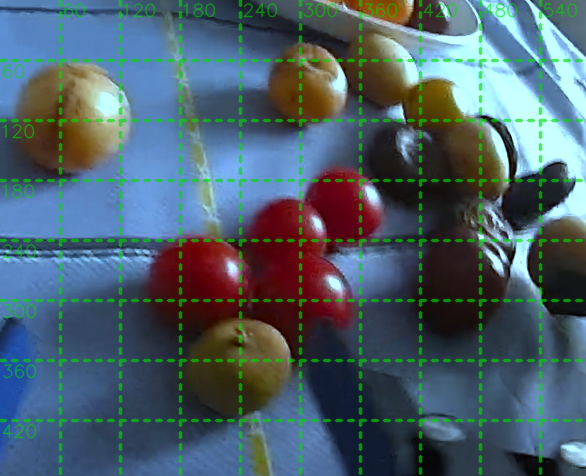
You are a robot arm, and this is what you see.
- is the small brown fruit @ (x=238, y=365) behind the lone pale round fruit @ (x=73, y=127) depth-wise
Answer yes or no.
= No.
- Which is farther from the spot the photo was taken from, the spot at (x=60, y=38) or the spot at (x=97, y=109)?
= spot at (x=60, y=38)
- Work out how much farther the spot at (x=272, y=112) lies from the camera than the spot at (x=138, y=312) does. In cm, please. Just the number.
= 9.3
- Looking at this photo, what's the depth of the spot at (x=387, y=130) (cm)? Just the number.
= 24.0
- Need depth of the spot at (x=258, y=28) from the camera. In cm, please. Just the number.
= 30.3
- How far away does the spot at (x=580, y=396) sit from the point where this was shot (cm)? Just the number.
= 19.5
